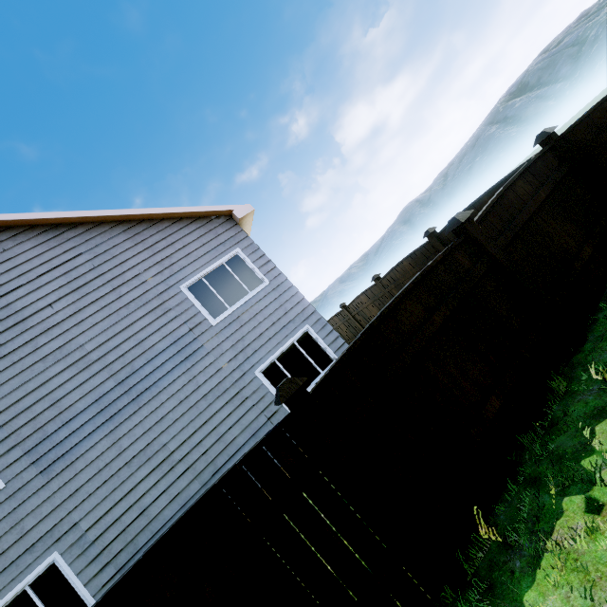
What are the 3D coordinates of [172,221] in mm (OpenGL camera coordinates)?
(-3713, 2319, -8578)

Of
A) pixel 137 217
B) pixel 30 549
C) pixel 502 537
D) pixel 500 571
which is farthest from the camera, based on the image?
pixel 137 217

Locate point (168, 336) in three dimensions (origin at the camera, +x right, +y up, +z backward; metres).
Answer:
(-3.39, -0.82, -7.61)

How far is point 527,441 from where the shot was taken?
3082mm

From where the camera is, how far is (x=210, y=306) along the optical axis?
8156 millimetres

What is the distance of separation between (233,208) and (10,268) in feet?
18.2

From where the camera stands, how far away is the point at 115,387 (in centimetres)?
696

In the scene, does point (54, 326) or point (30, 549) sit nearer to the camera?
point (30, 549)

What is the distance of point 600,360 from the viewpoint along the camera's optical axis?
10.9ft

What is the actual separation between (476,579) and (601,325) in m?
3.31

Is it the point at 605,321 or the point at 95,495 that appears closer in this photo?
the point at 605,321

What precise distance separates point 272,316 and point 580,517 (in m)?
6.95

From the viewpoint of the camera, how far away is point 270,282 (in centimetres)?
879

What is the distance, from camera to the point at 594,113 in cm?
463

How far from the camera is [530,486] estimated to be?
282 centimetres

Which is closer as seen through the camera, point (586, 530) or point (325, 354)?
point (586, 530)

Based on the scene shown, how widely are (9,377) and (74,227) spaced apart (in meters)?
3.84

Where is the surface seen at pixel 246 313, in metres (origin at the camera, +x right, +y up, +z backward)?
(-1.57, -0.27, -8.30)

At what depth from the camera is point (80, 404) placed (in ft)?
21.9

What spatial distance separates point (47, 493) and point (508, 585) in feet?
25.7

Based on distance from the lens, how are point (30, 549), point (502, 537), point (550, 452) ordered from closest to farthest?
point (502, 537)
point (550, 452)
point (30, 549)

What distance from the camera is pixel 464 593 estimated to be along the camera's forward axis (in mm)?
2496

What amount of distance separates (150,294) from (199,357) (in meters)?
2.07
